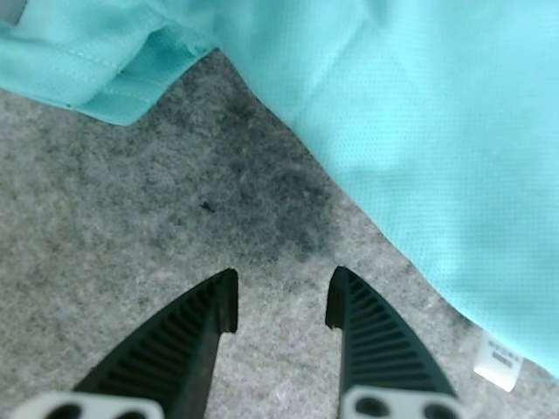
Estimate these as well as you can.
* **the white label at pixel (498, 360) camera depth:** 142mm
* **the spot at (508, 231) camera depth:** 134mm
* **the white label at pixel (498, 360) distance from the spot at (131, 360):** 126mm
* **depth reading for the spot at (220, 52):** 139mm
